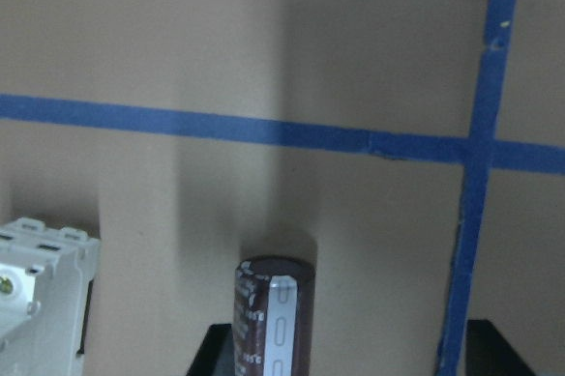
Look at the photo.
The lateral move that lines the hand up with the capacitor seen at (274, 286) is 0.025 meters to the left.
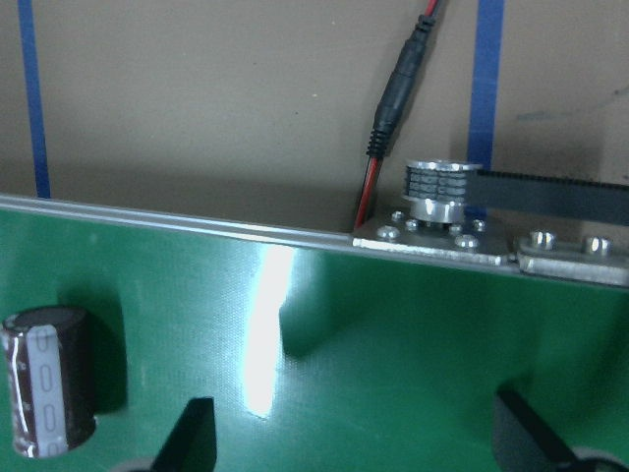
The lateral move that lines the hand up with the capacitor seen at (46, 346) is 0.113 meters to the left.
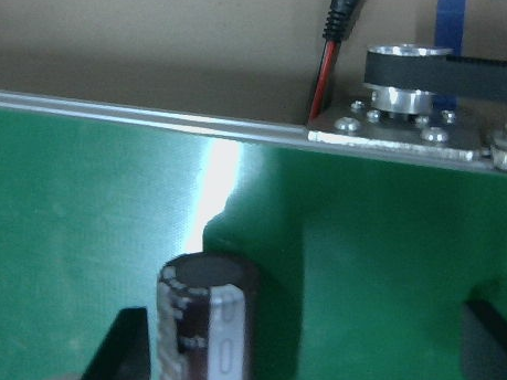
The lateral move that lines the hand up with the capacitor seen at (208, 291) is 0.027 meters to the left.
